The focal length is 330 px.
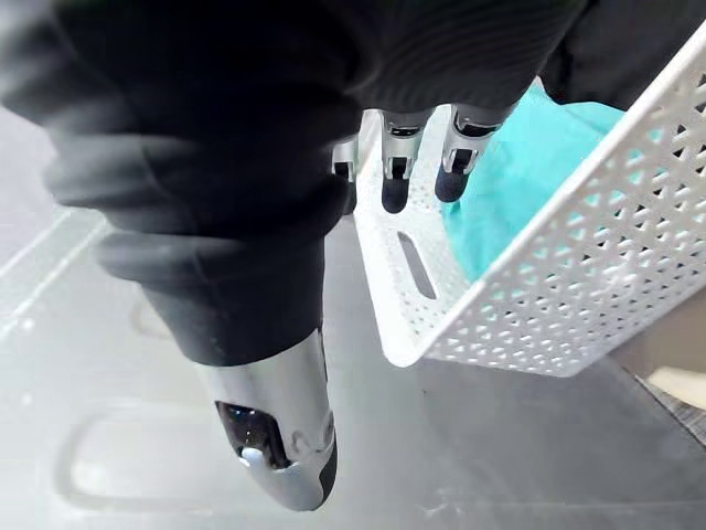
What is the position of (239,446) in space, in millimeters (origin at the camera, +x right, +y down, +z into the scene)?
(-24, 39, 77)

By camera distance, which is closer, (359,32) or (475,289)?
(359,32)

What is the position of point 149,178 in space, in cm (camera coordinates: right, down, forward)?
(-2.9, -1.4, 4.8)

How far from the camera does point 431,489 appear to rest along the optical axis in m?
0.266

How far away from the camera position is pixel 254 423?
7.2 centimetres

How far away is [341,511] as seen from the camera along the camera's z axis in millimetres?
224

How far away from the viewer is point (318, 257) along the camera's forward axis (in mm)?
67

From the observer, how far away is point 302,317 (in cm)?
7.0

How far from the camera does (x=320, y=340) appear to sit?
0.266 ft

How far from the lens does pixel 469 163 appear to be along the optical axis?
149 mm

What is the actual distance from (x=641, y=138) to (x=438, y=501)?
0.268m

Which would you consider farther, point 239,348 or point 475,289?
point 475,289

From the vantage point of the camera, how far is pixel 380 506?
0.238 m

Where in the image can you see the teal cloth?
(509, 188)

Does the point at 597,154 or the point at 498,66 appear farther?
the point at 597,154

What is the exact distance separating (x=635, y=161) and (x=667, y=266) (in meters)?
0.067
